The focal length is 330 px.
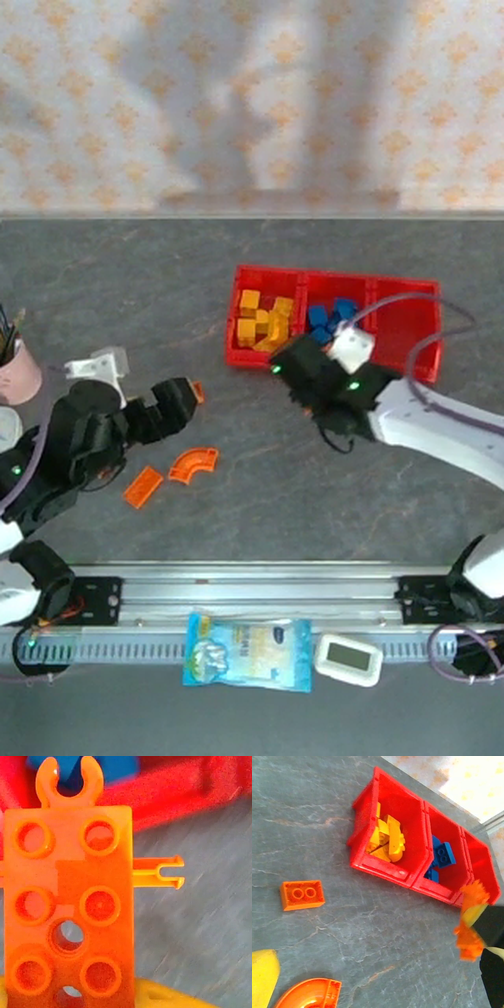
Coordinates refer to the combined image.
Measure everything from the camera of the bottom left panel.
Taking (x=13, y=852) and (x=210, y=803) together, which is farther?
(x=210, y=803)

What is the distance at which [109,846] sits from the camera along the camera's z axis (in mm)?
75

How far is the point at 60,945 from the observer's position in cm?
8.0

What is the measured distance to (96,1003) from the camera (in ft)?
0.25

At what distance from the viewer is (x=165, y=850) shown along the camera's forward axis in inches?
8.25

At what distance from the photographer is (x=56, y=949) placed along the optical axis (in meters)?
0.08

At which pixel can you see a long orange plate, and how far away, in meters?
(69,950), 0.078 meters

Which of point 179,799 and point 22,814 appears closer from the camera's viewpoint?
point 22,814

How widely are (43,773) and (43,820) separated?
0.02 metres

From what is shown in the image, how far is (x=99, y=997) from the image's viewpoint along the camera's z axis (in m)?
0.07

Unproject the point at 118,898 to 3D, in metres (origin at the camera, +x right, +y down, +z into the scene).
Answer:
(-0.002, 0.004, 0.075)

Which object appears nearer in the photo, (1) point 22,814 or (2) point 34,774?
(1) point 22,814

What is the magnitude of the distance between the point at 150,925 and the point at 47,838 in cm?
13.9

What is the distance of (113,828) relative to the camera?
0.07 meters

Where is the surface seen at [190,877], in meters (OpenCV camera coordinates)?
(0.038, -0.003, 0.205)

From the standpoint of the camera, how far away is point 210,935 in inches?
7.83

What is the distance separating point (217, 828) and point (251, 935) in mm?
64

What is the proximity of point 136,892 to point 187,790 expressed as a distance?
6.7cm
